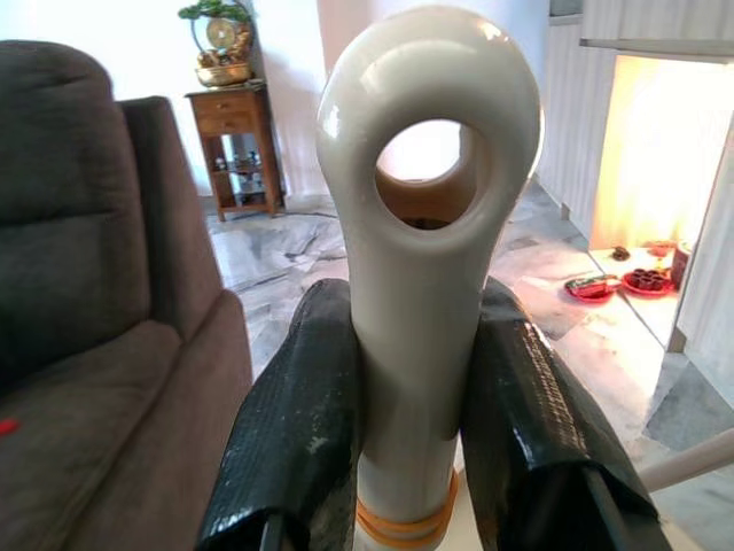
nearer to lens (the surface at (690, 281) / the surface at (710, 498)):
The surface at (710, 498).
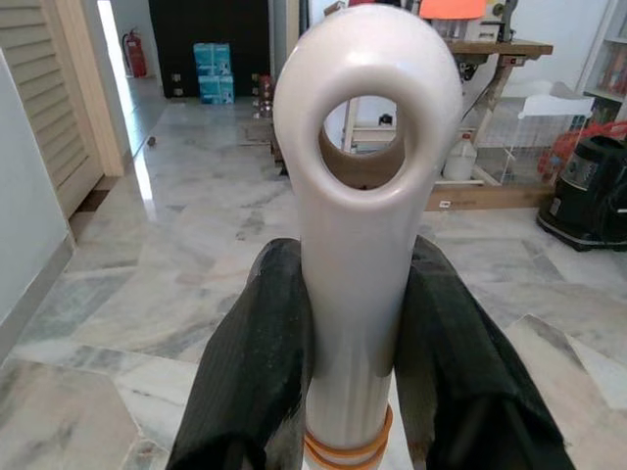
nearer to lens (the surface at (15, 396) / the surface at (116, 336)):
The surface at (15, 396).
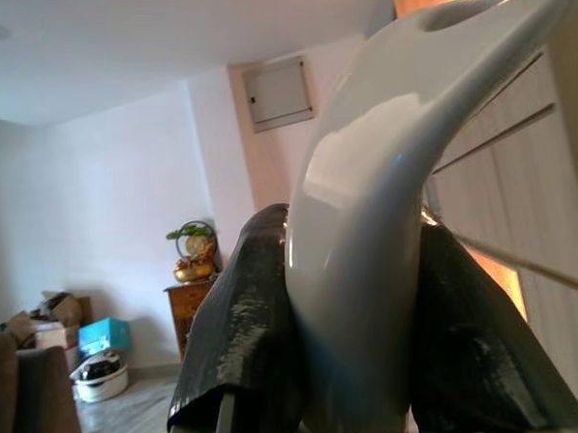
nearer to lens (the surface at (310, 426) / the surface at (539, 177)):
The surface at (310, 426).
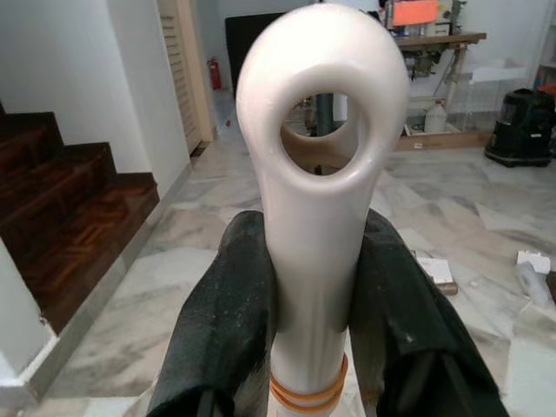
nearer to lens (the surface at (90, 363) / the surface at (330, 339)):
The surface at (330, 339).
